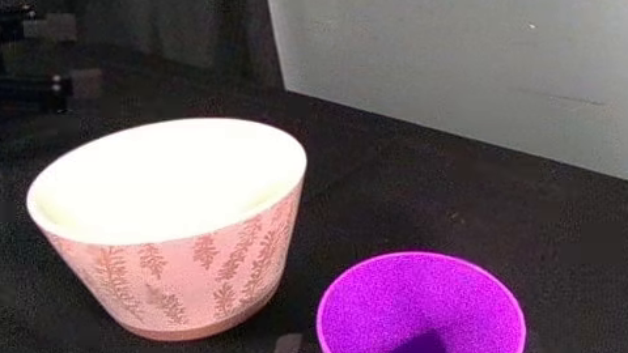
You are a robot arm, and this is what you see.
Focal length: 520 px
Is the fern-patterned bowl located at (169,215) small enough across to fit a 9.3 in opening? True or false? True.
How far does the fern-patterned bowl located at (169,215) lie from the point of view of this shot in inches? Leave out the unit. 12.8
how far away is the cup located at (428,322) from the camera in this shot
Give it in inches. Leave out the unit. 6.4
